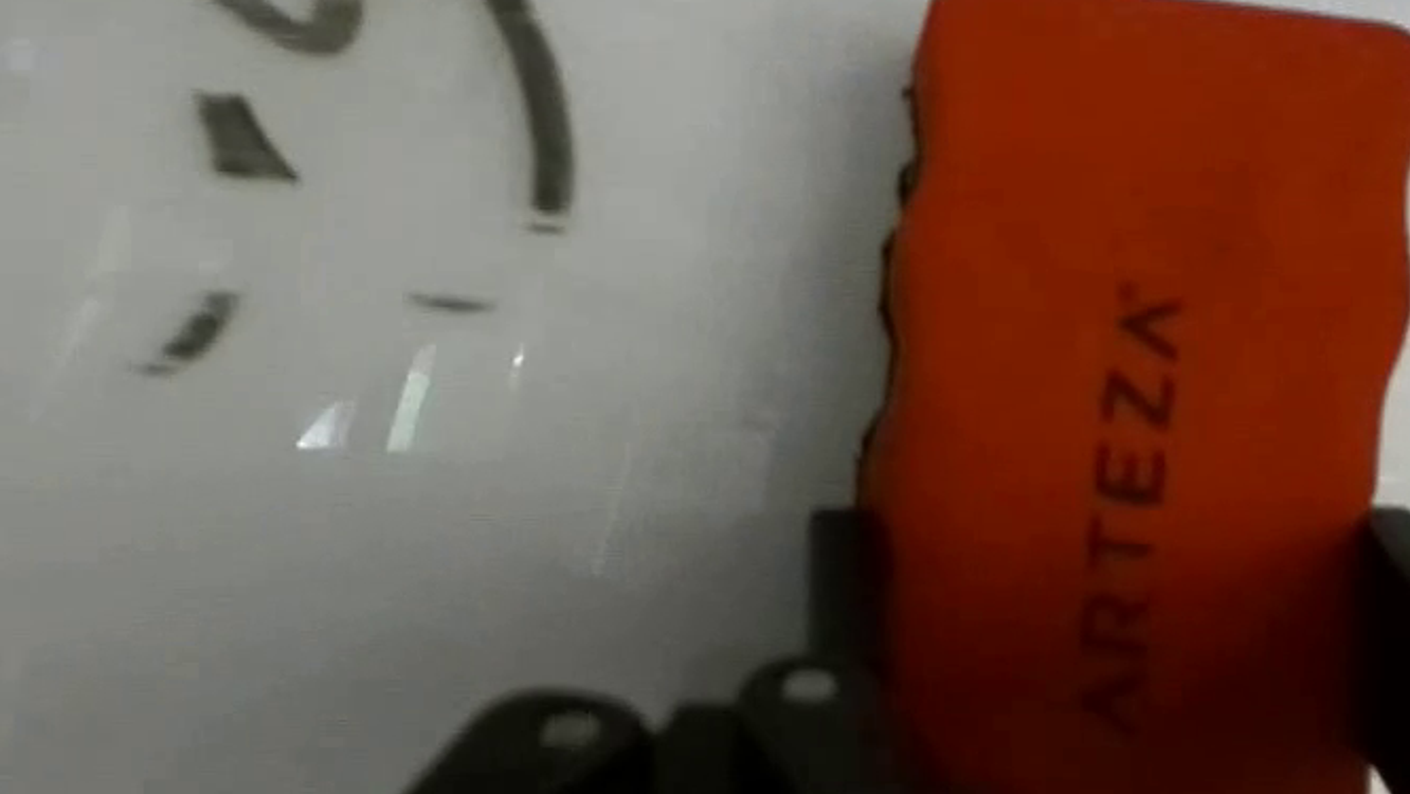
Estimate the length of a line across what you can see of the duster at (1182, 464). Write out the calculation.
Actual size ~ 5.1 cm
Endpoints: (870, 435), (1374, 483)
Size in the image = sqrt((1374 - 870)**2 + (483 - 435)**2) = 506 px
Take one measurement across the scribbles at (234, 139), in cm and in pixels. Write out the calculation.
Actual size ~ 1.0 cm
Endpoints: (204, 93), (261, 180)
Size in the image = sqrt((261 - 204)**2 + (180 - 93)**2) = 104 px
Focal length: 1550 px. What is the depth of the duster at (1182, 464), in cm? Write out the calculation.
Depth = focal length * actual size / size in the image = 1550 * 5.1 / 506 = 15.6 cm
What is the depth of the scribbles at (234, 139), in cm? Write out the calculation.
Depth = focal length * actual size / size in the image = 1550 * 1.0 / 104 = 14.9 cm
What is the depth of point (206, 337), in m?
0.16
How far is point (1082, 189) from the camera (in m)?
0.15
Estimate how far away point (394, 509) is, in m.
0.17
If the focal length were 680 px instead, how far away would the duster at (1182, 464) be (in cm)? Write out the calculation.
Depth = focal length * actual size / size in the image = 680 * 5.1 / 506 = 6.9 cm
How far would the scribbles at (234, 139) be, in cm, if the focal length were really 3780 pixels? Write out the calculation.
Depth = focal length * actual size / size in the image = 3780 * 1.0 / 104 = 36.3 cm
